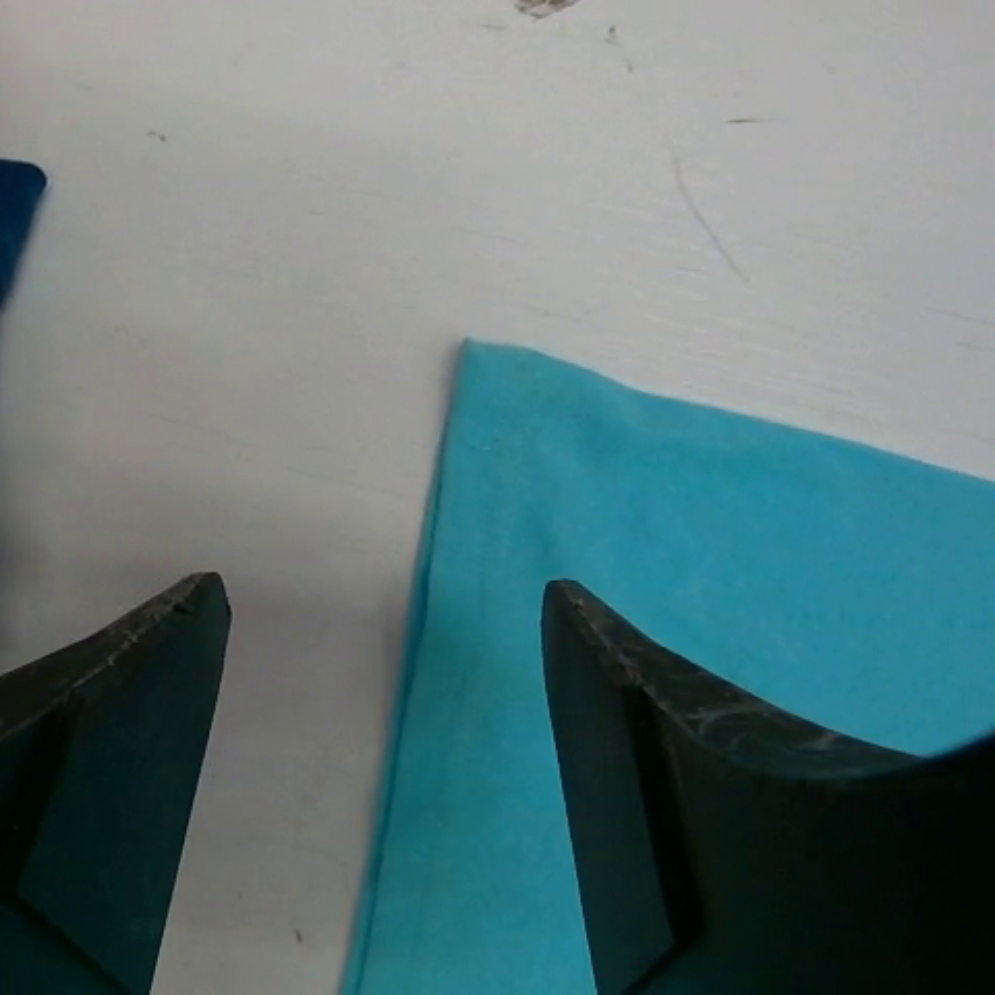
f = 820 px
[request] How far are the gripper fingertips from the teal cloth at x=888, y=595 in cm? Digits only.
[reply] 14.0
